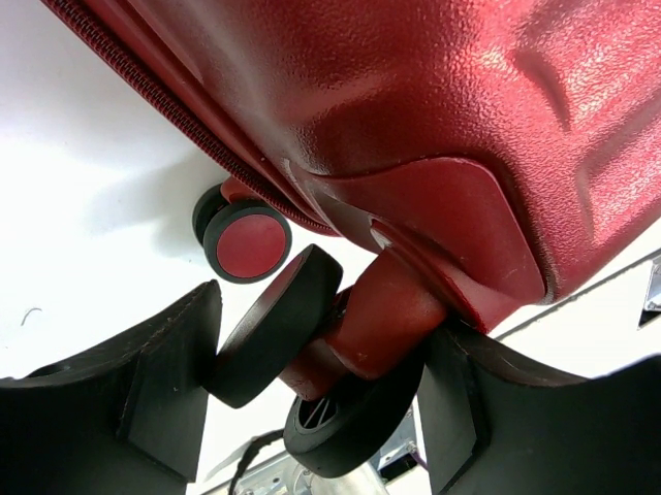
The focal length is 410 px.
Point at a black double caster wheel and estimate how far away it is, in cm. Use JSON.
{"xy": [244, 236], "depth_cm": 23.5}
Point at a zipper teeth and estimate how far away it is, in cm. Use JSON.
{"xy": [166, 105], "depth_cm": 11.9}
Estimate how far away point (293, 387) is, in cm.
13.1
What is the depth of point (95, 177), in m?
0.224
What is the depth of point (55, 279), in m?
0.236
